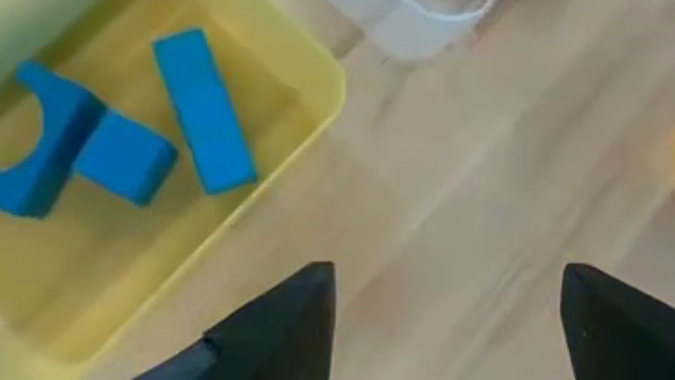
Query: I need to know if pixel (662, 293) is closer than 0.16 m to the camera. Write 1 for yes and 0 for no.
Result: 0
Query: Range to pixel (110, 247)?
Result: The camera is 0.291 m from pixel (110, 247).
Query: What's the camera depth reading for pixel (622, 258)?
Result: 0.304 m or so.
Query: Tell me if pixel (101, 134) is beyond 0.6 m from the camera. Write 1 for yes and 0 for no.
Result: 0
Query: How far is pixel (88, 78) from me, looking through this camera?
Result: Approximately 0.299 m.
